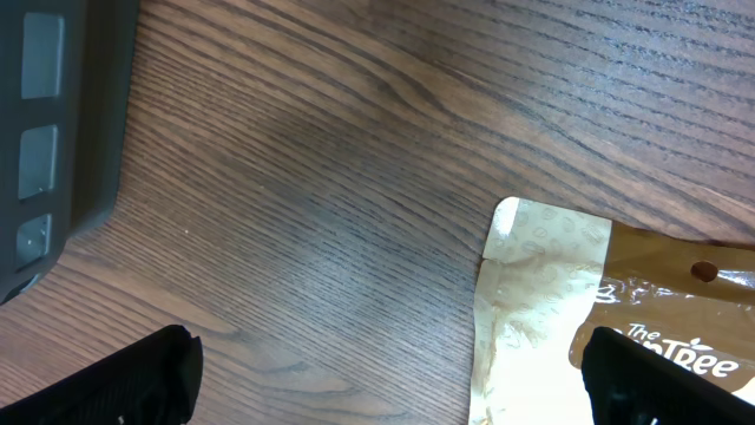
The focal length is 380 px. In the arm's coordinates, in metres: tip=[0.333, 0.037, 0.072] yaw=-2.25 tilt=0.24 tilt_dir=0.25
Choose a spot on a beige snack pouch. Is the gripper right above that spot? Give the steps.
Beige snack pouch: pixel (580, 272)
Where the gripper would land: (412, 233)
Offset right in the picture ≈ 0.071 m
Offset up in the picture ≈ -0.010 m
Picture right, in the arm's axes = (cos(yaw), sin(yaw)) = (cos(-2.25), sin(-2.25)) = (-0.628, -0.778)
Picture up, in the arm's axes = (-sin(yaw), cos(yaw)) = (0.778, -0.628)
Move = offset right · picture right + offset up · picture up = 0.071 · (-0.628, -0.778) + (-0.010) · (0.778, -0.628) = (-0.052, -0.049) m
Goal = tip + move = (0.333, 0.037) + (-0.052, -0.049) = (0.281, -0.012) m
Length of the move = √((-0.052)² + (-0.049)²) = 0.071 m
Lined up (within 0.02 m)? 0.071 ≥ 0.02, so no
